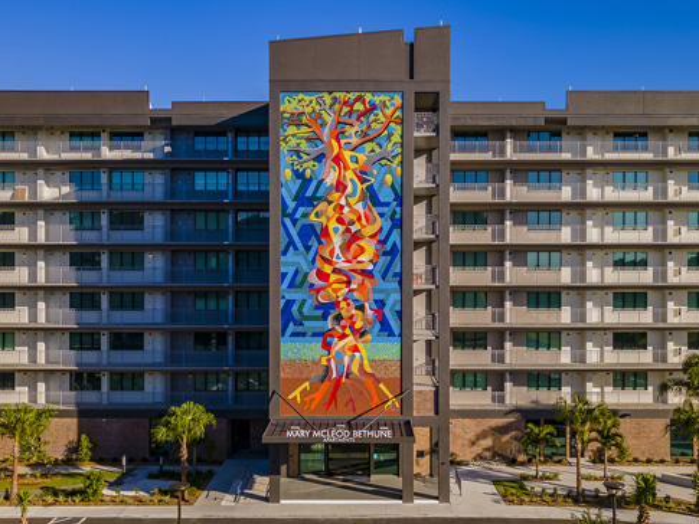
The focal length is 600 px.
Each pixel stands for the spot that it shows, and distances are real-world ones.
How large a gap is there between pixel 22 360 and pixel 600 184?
3946 centimetres

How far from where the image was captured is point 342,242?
3072 cm

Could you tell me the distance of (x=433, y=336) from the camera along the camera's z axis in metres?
32.0

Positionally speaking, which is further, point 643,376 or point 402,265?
point 643,376

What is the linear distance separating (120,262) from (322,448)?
17743 millimetres

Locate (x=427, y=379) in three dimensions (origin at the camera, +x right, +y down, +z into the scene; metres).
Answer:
(4.28, 6.47, 33.04)

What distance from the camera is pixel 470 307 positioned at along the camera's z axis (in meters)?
39.1

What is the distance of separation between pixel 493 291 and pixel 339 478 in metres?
15.3

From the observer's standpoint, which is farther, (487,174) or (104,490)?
(487,174)

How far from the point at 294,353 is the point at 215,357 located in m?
9.92

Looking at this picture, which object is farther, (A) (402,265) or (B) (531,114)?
(B) (531,114)

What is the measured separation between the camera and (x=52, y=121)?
37.9 metres

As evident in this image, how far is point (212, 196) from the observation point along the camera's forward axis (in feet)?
128

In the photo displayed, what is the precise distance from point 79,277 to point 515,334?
28.5 meters

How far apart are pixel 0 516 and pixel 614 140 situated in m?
41.5

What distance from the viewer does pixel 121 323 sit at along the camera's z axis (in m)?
38.7

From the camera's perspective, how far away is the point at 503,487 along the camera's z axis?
108ft

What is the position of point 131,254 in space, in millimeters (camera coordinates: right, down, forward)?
(-14224, -518, 38874)

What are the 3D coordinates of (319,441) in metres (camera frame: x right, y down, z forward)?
(-1.47, 8.69, 28.95)

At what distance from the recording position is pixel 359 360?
30684mm

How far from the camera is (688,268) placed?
39258 mm
